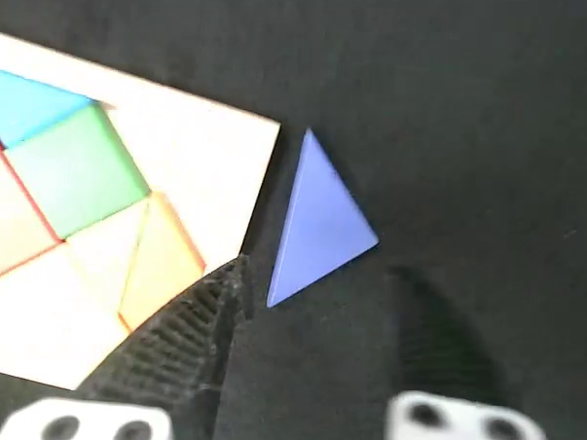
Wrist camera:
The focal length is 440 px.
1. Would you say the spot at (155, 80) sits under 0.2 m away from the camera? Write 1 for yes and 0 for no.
1
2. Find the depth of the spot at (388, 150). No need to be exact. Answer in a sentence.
Seen from the camera, the spot at (388, 150) lies at a depth of 0.16 m.
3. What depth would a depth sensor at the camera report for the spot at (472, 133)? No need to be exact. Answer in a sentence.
The camera is separated from the spot at (472, 133) by 0.16 m.
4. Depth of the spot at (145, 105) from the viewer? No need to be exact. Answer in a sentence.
The spot at (145, 105) sits 0.15 m from the camera.
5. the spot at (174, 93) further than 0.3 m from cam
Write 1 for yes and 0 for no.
0
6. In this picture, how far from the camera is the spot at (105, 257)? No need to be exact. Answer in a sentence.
From the viewpoint of this photo, the spot at (105, 257) is 0.16 m away.
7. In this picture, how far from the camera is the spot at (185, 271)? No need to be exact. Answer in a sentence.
In camera coordinates, the spot at (185, 271) has a depth of 0.16 m.
